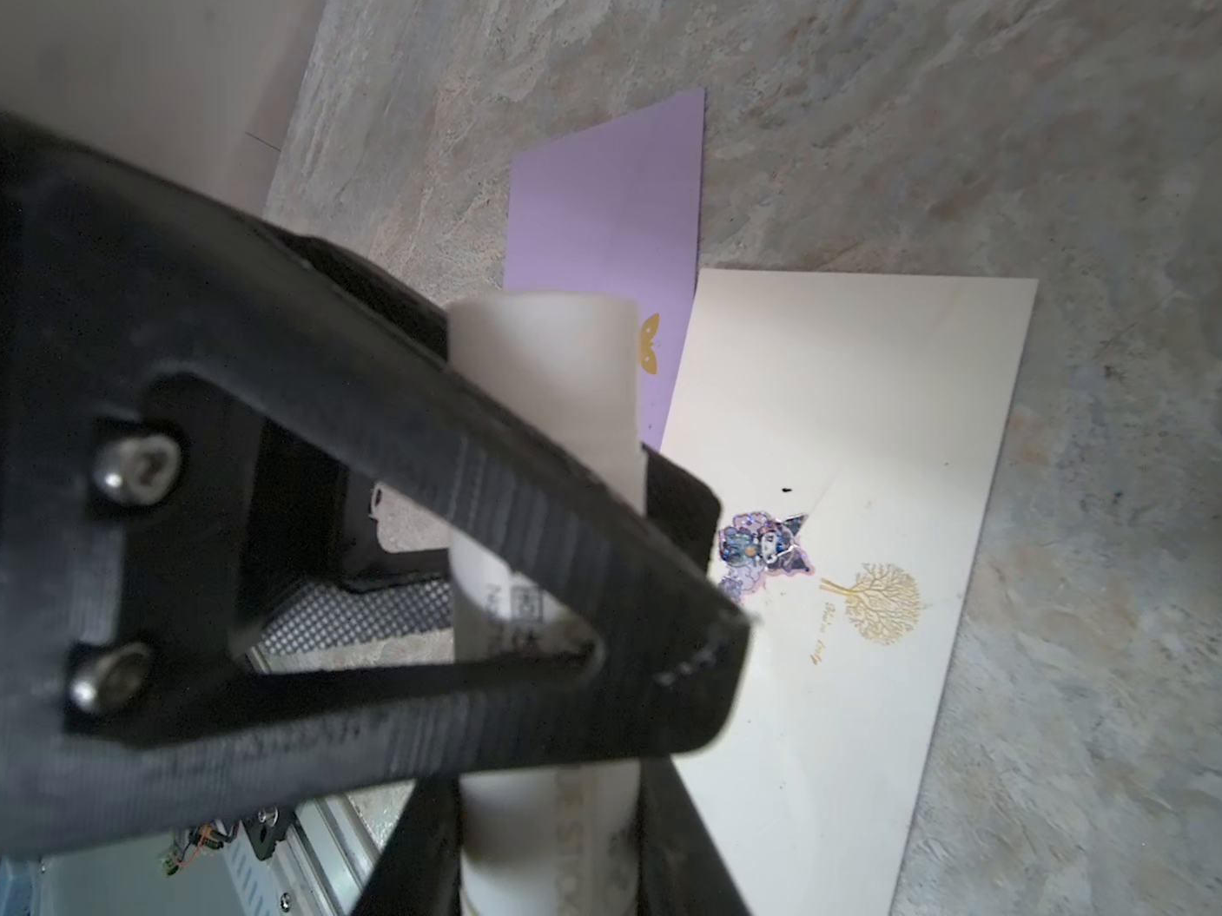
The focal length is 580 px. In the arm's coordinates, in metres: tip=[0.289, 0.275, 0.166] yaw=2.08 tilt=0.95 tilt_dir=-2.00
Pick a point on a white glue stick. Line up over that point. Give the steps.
White glue stick: at (550, 349)
Spot straight below the gripper: (797, 672)
Offset right in the picture ≈ 0.030 m (measured in the arm's xy plane; from this camera angle, the point appears left of the landing spot)
Offset up in the picture ≈ 0.050 m
Picture right, in the arm's axes = (cos(yaw), sin(yaw)) = (cos(2.08), sin(2.08)) = (-0.487, 0.873)
Picture up, in the arm's axes = (-sin(yaw), cos(yaw)) = (-0.873, -0.487)
Move = offset right · picture right + offset up · picture up = 0.030 · (-0.487, 0.873) + 0.050 · (-0.873, -0.487) = (-0.058, 0.002) m
Target = tip + move = (0.289, 0.275) + (-0.058, 0.002) = (0.231, 0.277) m
Distance to move = √((-0.058)² + 0.002²) = 0.058 m
Lined up to begin with (within 0.02 m)? 0.058 ≥ 0.02, so no
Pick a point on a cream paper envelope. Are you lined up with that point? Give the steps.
Cream paper envelope: at (845, 382)
Spot straight below the gripper: (797, 672)
Offset right in the picture ≈ 0.028 m
Offset up in the picture ≈ 0.093 m
Picture right, in the arm's axes = (cos(yaw), sin(yaw)) = (cos(2.08), sin(2.08)) = (-0.487, 0.873)
Picture up, in the arm's axes = (-sin(yaw), cos(yaw)) = (-0.873, -0.487)
Move = offset right · picture right + offset up · picture up = 0.028 · (-0.487, 0.873) + 0.093 · (-0.873, -0.487) = (-0.095, -0.021) m
Target = tip + move = (0.289, 0.275) + (-0.095, -0.021) = (0.194, 0.254) m
Distance to move = √((-0.095)² + (-0.021)²) = 0.097 m
Lined up (within 0.02 m)? 0.097 ≥ 0.02, so no
